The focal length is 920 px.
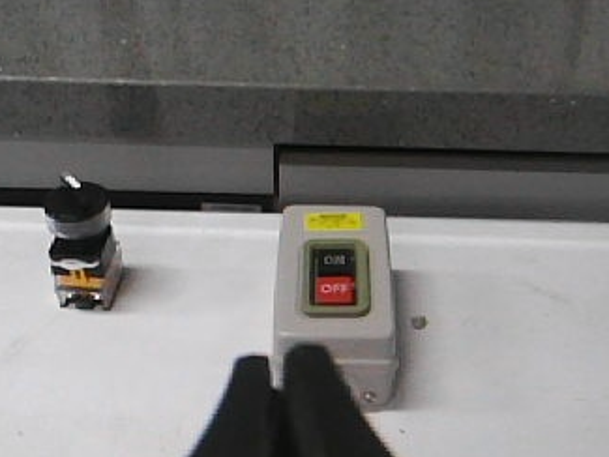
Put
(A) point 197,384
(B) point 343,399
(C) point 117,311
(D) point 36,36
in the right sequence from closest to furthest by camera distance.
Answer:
(B) point 343,399 → (A) point 197,384 → (C) point 117,311 → (D) point 36,36

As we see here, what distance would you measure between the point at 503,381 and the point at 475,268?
3.33 inches

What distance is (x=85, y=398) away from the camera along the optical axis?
1.523 feet

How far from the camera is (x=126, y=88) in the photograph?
0.52m

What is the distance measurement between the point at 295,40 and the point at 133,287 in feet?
0.58

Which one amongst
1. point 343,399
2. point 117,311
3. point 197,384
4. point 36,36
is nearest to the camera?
point 343,399

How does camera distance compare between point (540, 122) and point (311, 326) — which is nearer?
point (311, 326)

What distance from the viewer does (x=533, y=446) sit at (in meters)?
0.44

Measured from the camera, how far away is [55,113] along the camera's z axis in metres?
0.53

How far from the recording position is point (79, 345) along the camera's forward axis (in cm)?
49.1

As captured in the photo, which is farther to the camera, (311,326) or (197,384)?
(197,384)

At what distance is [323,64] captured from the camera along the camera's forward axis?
537 mm

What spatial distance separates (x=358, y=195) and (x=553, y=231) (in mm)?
119

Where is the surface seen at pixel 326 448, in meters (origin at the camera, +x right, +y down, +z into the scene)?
(0.002, 0.021, 0.089)

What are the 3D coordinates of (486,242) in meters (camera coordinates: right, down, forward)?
(0.108, 0.008, 0.558)

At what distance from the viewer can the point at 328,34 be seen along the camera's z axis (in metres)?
0.57

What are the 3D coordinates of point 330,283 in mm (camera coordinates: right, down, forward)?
(13, 27, 451)

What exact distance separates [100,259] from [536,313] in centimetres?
23.7

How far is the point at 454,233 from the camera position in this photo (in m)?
0.56

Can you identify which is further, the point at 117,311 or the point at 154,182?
the point at 154,182

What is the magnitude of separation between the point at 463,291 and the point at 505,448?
10.7 centimetres

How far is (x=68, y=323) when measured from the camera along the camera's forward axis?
50.4 cm

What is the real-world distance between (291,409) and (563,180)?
0.49 metres
